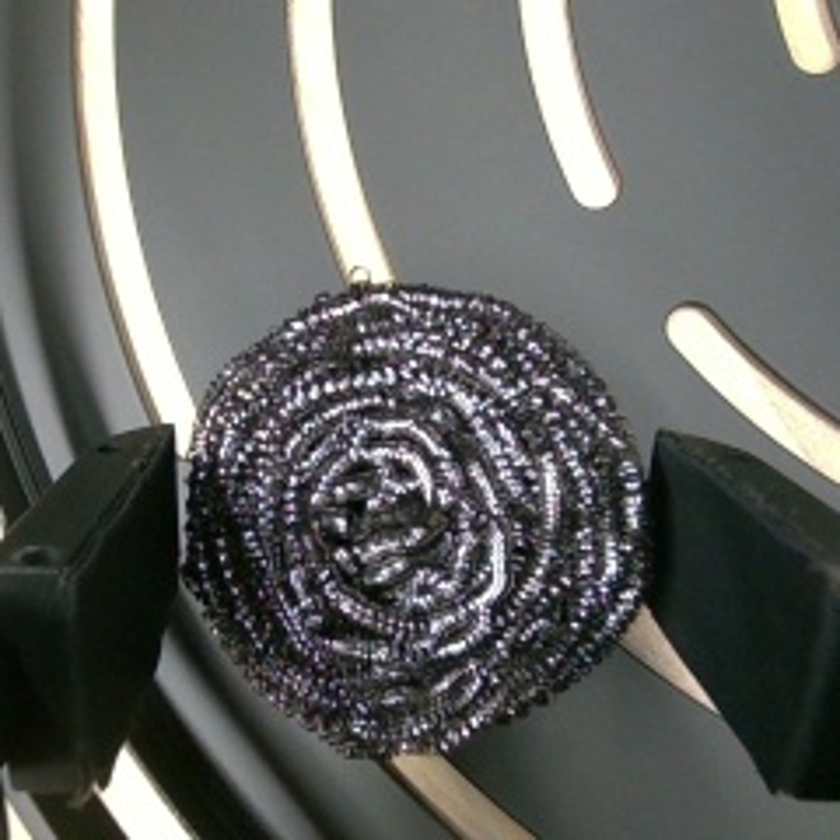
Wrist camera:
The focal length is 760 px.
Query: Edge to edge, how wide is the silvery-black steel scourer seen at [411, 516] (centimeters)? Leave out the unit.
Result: 4.9
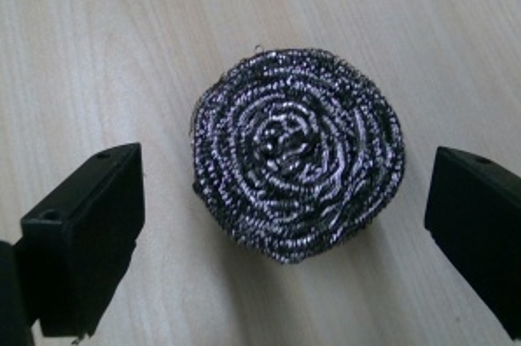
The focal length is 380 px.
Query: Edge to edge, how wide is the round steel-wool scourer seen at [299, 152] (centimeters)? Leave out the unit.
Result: 5.4
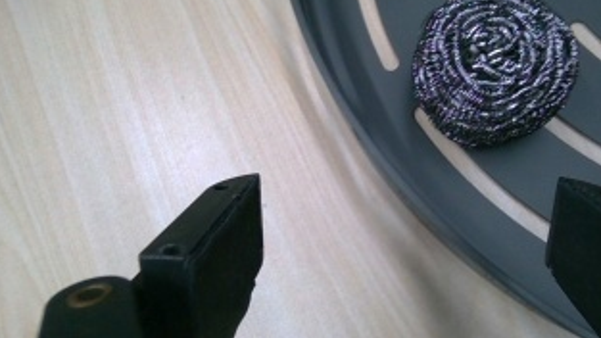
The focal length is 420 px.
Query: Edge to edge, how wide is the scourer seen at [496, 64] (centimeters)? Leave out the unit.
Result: 5.7
